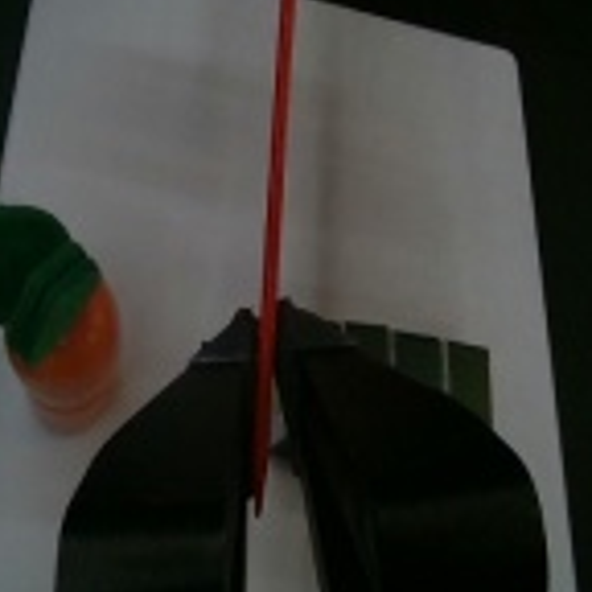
Is the white board at (507, 224) out past 20 inches from the camera?
Answer:
No
What distance is there between the white board at (507, 224) and point (585, 330)? Roughly is fine.
Answer:
The distance separating the white board at (507, 224) and point (585, 330) is roughly 2 inches.
Estimate depth: point (215, 71). Roughly is fine.
Answer:
From the viewpoint of this photo, point (215, 71) is 13 inches away.
